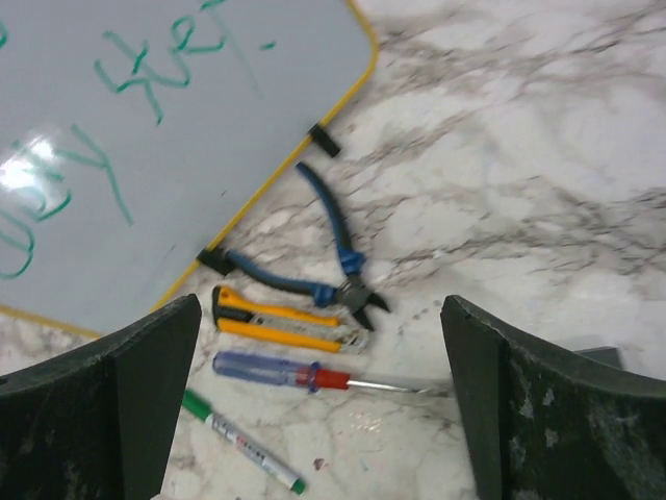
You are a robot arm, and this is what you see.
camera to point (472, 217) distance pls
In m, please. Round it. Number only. 0.31
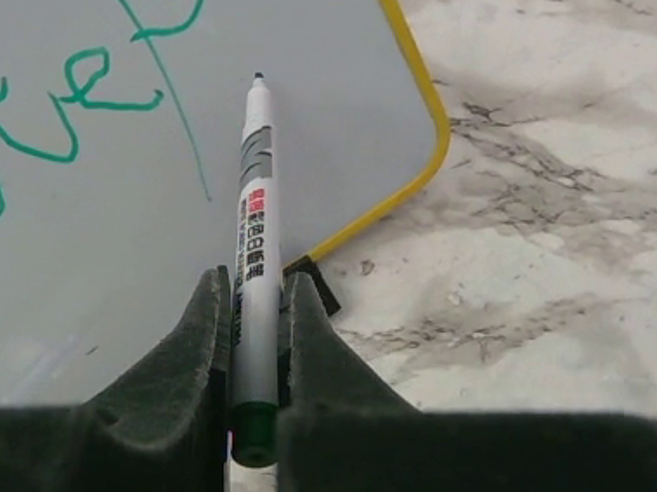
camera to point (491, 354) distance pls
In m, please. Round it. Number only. 0.28
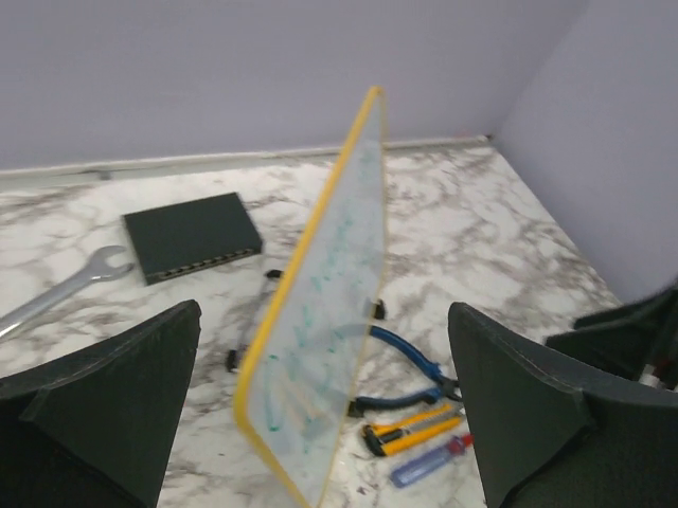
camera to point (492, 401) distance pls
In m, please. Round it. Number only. 0.11
